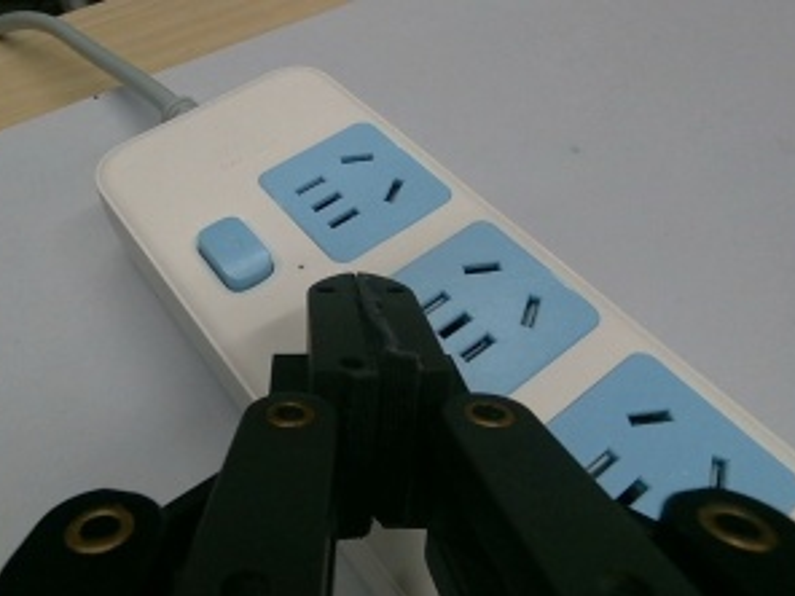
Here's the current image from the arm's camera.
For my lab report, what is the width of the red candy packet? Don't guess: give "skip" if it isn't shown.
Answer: skip
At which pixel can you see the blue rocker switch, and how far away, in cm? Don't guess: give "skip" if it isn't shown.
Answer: column 235, row 251, 12.6 centimeters
